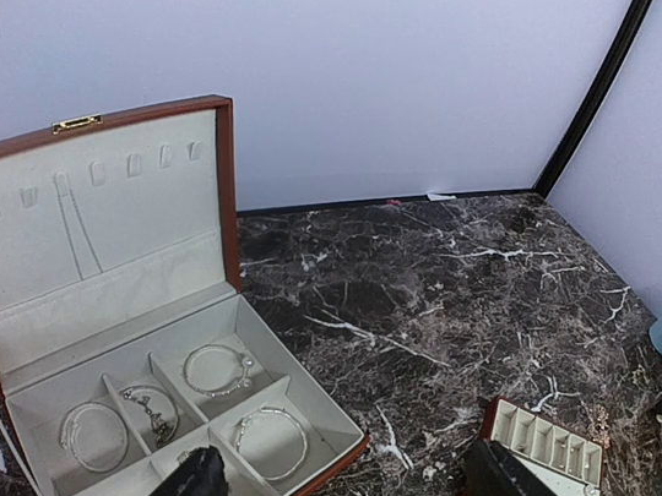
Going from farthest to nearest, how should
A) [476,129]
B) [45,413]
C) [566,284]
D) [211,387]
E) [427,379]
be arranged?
[476,129], [566,284], [427,379], [211,387], [45,413]

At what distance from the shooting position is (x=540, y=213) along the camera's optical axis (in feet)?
2.568

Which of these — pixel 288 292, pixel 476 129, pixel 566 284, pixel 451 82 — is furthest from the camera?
pixel 476 129

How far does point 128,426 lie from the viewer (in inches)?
10.91

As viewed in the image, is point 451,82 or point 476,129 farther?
point 476,129

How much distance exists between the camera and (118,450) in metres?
0.284

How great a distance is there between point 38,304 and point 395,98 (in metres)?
0.497

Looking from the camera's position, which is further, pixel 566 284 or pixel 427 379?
pixel 566 284

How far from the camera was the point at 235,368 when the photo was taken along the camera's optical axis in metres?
0.372

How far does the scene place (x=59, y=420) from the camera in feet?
0.917

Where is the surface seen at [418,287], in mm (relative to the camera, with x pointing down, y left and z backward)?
(50, -112, -528)

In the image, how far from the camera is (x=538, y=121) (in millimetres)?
742

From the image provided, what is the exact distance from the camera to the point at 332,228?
0.571 m

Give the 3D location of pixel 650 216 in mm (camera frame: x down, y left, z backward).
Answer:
(-65, -654, -687)

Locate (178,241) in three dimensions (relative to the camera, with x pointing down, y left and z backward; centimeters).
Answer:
(-0.5, 12.3, -32.3)

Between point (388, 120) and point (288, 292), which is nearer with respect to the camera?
point (288, 292)

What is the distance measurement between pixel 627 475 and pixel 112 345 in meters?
0.569

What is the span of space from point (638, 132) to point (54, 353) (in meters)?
0.996

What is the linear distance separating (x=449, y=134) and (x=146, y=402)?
1.913 ft

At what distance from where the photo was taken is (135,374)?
0.326m

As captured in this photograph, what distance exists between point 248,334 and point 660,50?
90.2 centimetres

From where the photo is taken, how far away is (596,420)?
0.424 meters

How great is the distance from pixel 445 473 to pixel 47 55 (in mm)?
557
